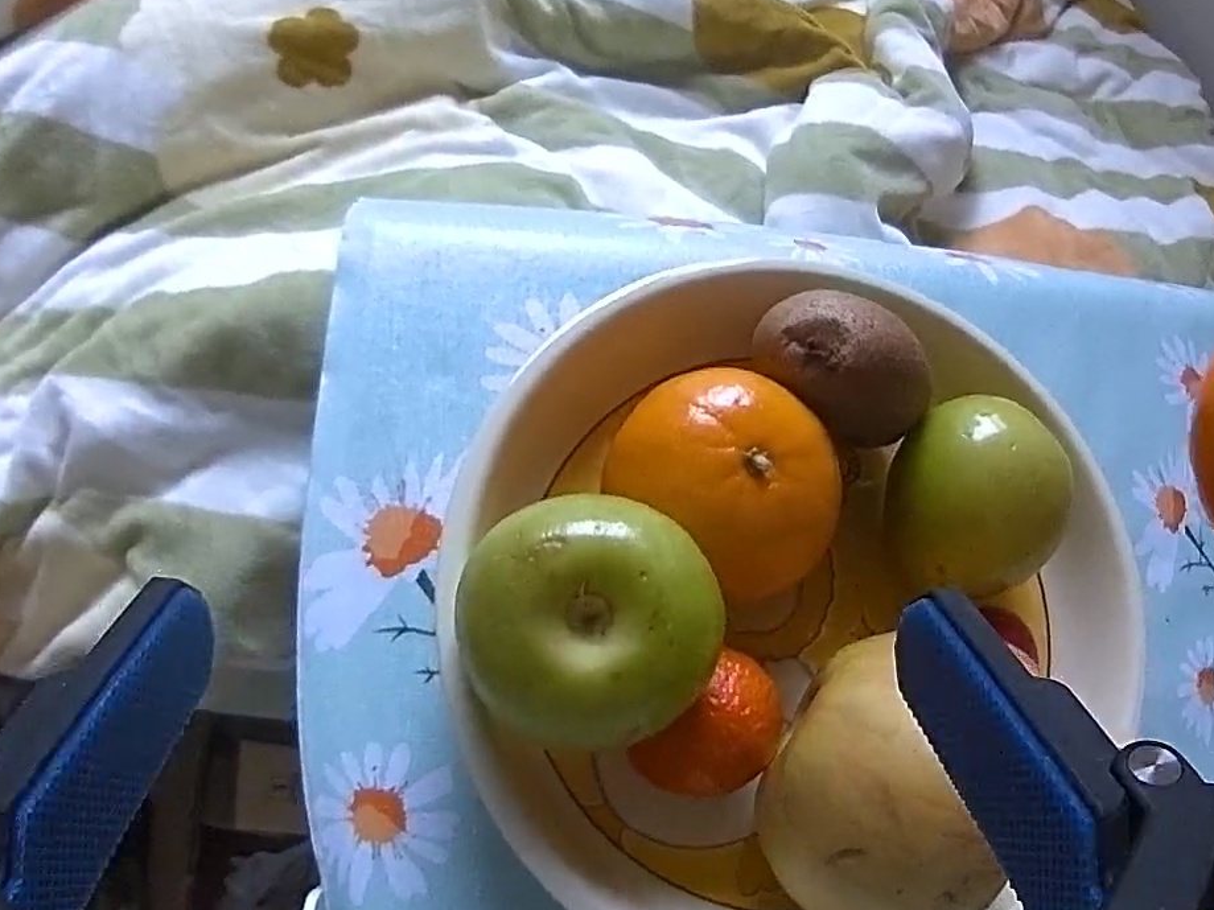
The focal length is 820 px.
If someone blew on the kiwi from the side facing away from the middle of the photo, which way would it drift in the image, left or right?
(a) left
(b) right
=> (a)
If the robot pushed the green apple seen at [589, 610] sideways toward the kiwi, would it push to the right or left, as seen by the camera?
(a) left
(b) right
=> (b)
